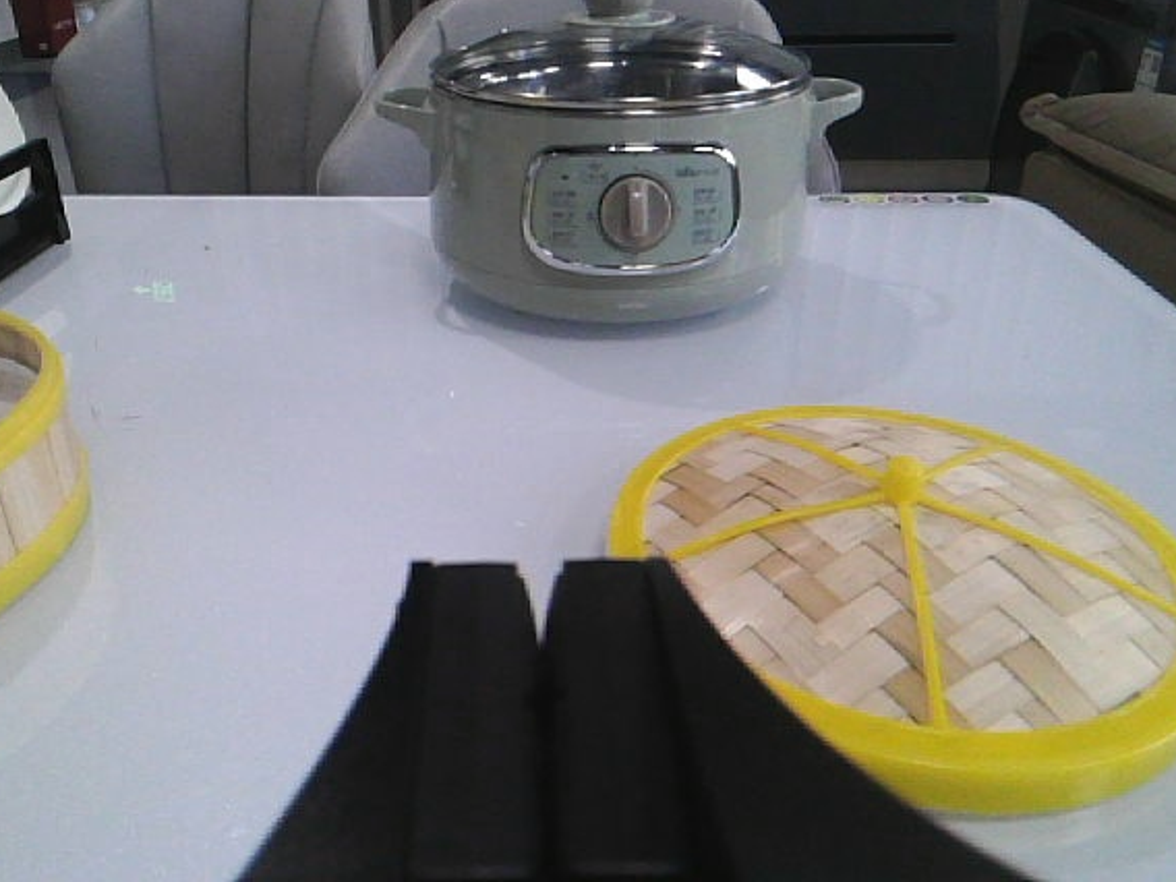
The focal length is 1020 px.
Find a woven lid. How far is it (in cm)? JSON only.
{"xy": [938, 591], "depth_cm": 34.7}
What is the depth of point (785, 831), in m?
0.07
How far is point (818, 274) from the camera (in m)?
0.71
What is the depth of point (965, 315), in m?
0.64
